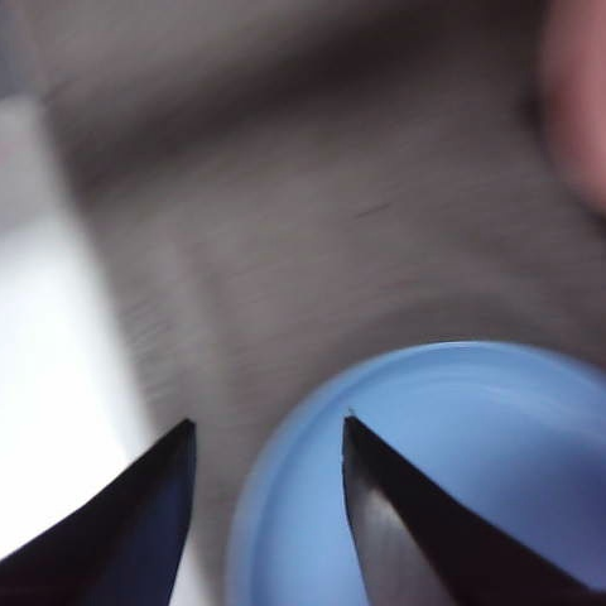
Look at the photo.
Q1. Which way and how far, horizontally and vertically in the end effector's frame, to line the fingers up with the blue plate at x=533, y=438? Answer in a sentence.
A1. Move 4.8 inches to the right and 3.2 inches down.

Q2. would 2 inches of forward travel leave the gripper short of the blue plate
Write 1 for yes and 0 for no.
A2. 1

